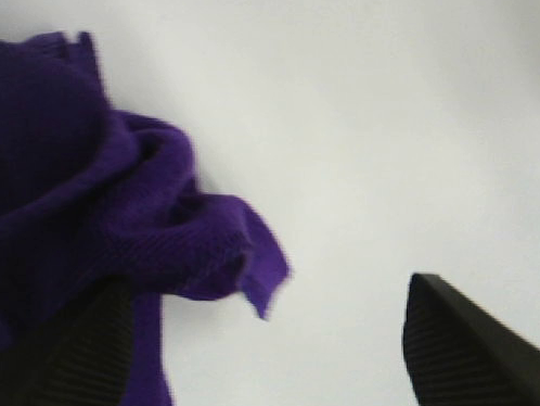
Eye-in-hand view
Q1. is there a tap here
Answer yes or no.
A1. No

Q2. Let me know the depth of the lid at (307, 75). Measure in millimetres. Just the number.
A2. No lid in view

Q3. Depth estimate for the towel at (41, 165), please. Measure in millimetres. Just the number.
A3. 146

